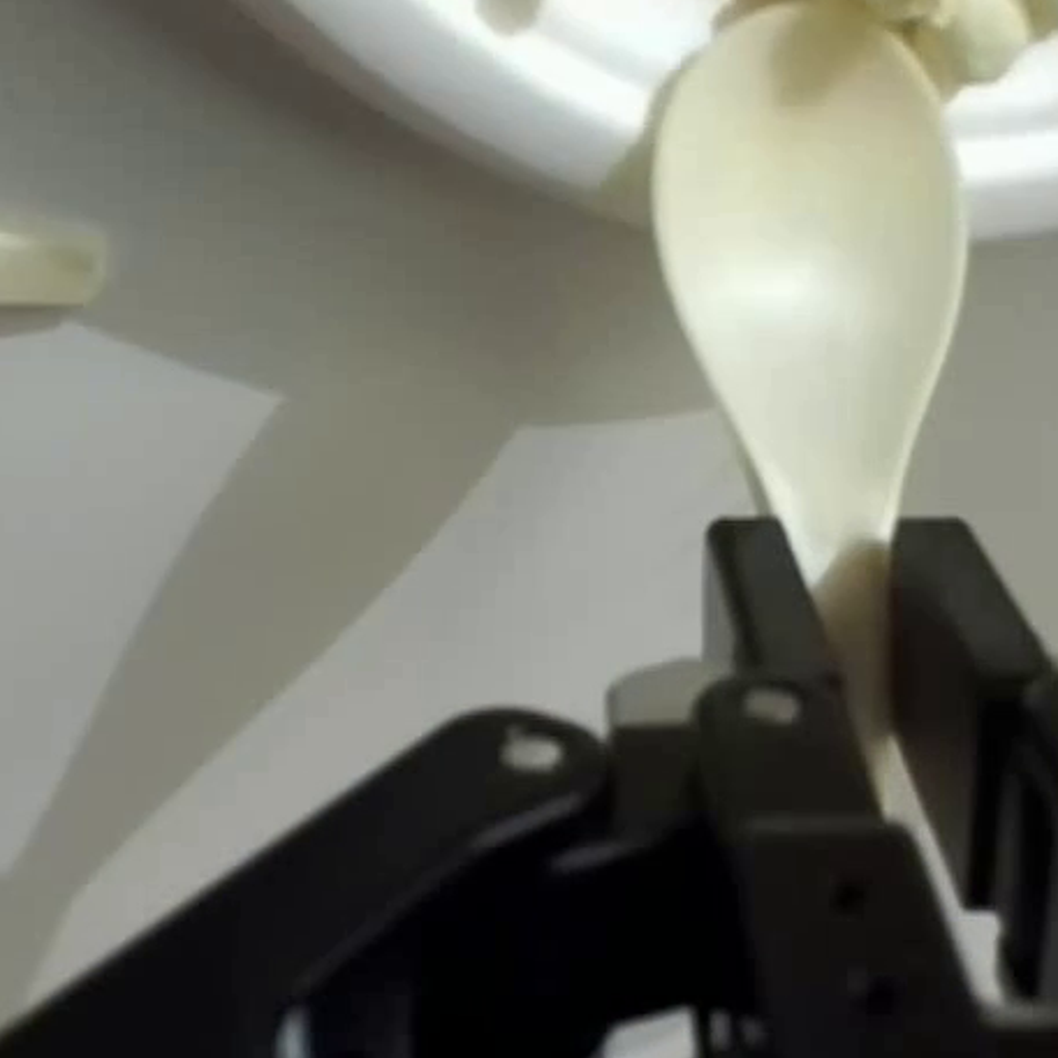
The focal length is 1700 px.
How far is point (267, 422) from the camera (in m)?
0.22
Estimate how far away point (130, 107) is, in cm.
18.1
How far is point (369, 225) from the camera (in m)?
0.20
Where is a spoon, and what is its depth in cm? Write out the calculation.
Position in the image: (804, 147)
Opposite edges: (772, 7), (886, 654)
Apparent size = √((886 − 772)² + (654 − 7)²) = 657 px
True size ≈ 7.1 cm
Depth = focal length × true size ÷ apparent size = 1700 × 7.1 ÷ 657 = 18.4 cm
